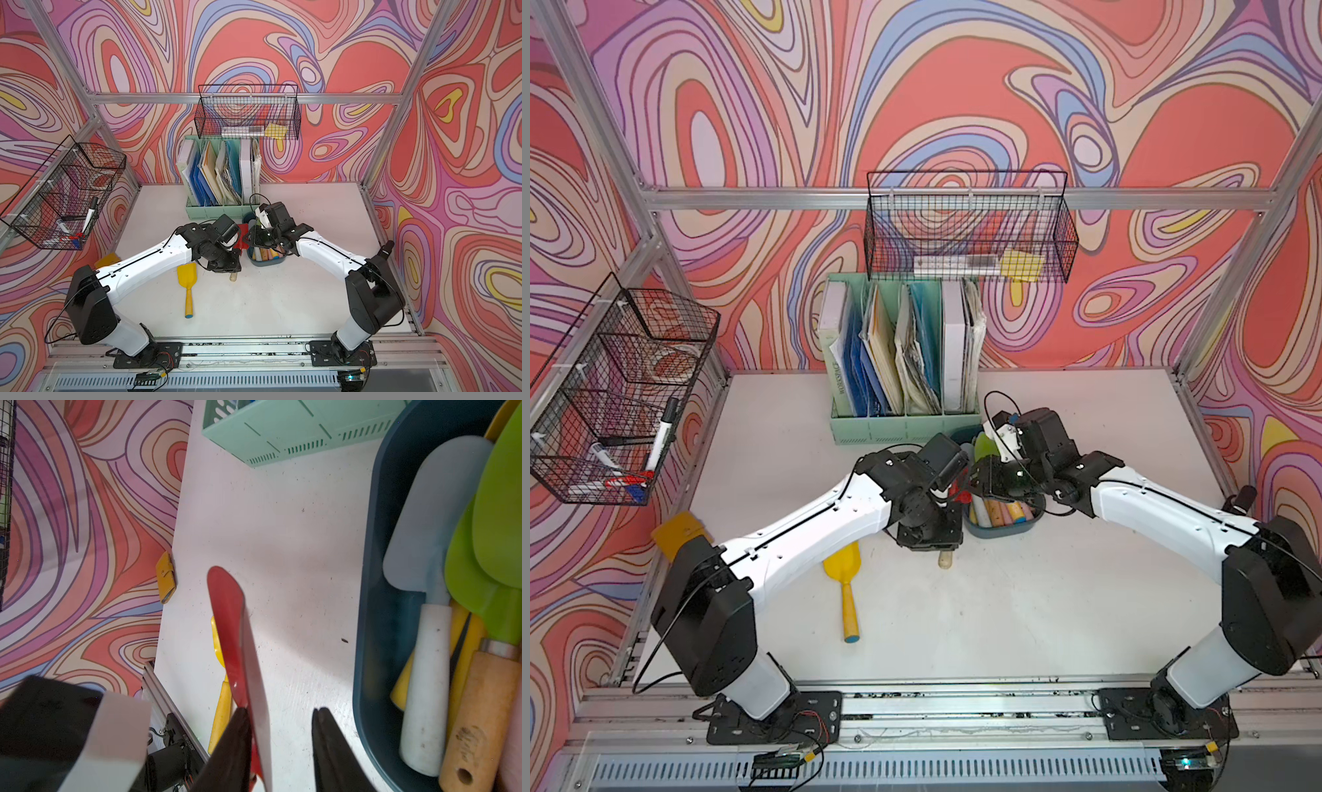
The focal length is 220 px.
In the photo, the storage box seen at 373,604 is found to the right of the gripper.
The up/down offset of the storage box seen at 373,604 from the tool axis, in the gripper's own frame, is 1 centimetre up.
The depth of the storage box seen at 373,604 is 16 centimetres.
